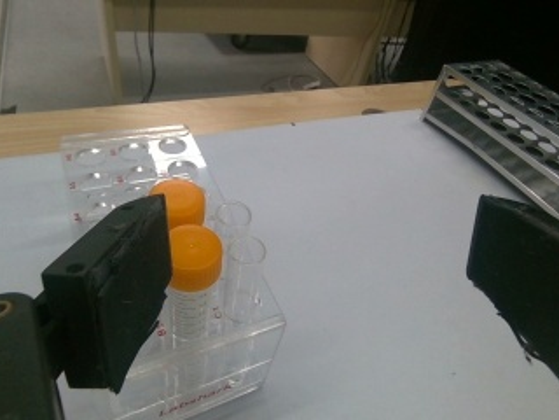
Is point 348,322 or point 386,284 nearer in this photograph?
point 348,322

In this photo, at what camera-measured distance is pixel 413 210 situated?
0.349 m

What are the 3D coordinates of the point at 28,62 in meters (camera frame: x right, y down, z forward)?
(-1.142, -0.673, 1.719)

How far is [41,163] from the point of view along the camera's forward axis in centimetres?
31.0

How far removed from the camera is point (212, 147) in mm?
362

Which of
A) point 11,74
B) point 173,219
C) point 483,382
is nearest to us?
point 173,219

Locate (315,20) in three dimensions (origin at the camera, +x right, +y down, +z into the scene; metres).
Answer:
(0.151, -0.799, 1.592)

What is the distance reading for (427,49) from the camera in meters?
1.388

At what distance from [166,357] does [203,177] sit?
0.361 feet

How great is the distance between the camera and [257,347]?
6.80 inches

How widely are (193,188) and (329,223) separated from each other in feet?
0.630

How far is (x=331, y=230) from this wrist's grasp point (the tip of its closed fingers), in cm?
20.4

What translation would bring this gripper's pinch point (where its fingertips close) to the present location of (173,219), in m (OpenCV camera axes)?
(-0.047, 0.001, 0.022)

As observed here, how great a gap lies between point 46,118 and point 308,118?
289 millimetres

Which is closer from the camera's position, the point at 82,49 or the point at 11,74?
the point at 11,74

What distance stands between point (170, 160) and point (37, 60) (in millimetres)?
1956

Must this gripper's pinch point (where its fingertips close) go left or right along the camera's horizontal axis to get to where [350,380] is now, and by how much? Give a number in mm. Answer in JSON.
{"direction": "right", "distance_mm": 32}

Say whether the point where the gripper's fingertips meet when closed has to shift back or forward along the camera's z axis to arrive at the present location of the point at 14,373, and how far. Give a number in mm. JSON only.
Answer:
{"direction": "back", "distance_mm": 63}

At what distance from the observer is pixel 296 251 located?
0.289m

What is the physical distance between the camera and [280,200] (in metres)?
0.327

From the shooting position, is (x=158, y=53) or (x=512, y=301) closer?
(x=512, y=301)

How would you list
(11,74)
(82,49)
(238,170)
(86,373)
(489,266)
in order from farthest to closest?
(82,49), (11,74), (238,170), (489,266), (86,373)

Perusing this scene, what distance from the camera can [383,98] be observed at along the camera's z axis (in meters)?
0.550

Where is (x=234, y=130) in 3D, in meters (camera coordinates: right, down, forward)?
(-0.045, -0.081, 0.389)

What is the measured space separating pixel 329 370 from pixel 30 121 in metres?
0.366

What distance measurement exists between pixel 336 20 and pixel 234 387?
1.711 meters

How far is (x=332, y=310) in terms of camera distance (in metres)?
0.257
